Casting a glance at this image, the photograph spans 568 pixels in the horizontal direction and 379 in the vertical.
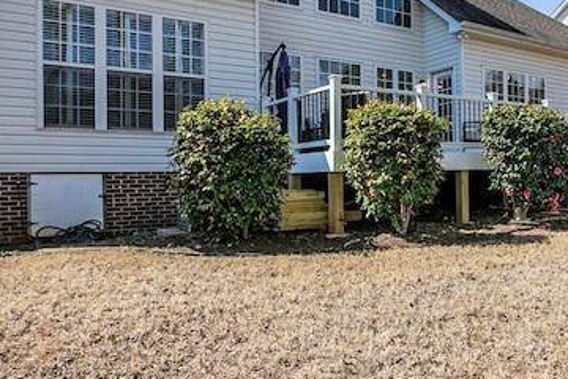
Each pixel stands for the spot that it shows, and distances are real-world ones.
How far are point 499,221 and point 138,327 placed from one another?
659 cm

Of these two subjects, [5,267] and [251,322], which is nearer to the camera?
[251,322]

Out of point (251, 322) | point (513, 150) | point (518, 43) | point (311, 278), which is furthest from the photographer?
point (518, 43)

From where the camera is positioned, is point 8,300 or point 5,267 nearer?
point 8,300

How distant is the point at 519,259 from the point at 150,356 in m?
4.10

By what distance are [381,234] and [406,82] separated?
19.7ft

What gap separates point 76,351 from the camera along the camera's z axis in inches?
148

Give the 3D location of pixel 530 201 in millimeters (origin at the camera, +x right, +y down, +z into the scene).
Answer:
(3954, 192, 8155)

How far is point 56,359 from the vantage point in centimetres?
366

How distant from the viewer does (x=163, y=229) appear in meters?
8.40

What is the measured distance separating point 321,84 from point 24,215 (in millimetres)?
6073

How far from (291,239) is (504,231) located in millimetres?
3208

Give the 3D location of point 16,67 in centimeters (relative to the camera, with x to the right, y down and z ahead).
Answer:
(-385, -180, 809)

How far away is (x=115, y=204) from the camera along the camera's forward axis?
8.70 m

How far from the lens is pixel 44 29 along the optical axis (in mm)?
8277

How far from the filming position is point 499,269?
544 cm

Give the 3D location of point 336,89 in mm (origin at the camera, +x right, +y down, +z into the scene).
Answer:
(797, -1491, 7766)

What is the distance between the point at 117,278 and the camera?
213 inches

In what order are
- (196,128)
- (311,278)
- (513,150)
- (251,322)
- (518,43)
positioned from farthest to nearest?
(518,43) → (513,150) → (196,128) → (311,278) → (251,322)

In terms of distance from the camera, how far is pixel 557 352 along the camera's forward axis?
3.56m

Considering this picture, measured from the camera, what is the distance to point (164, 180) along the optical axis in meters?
8.99

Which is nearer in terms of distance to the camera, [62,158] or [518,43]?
[62,158]

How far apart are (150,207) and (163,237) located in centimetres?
125
